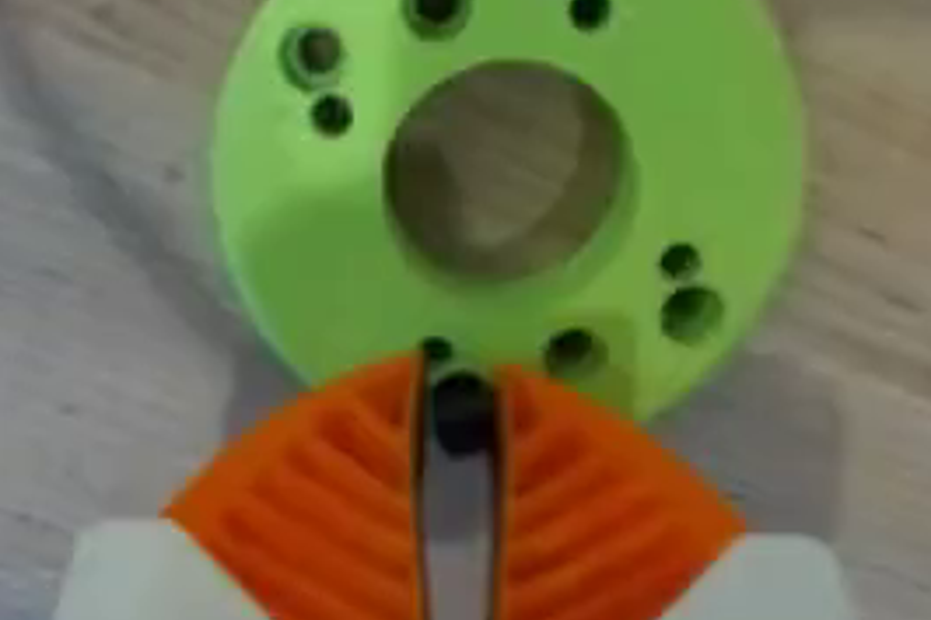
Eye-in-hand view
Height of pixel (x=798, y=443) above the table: 0mm
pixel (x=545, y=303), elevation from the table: 36mm
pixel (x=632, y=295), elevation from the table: 36mm
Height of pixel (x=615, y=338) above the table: 36mm
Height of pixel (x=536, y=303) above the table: 36mm
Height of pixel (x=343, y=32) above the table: 38mm
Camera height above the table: 212mm
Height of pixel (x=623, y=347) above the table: 36mm
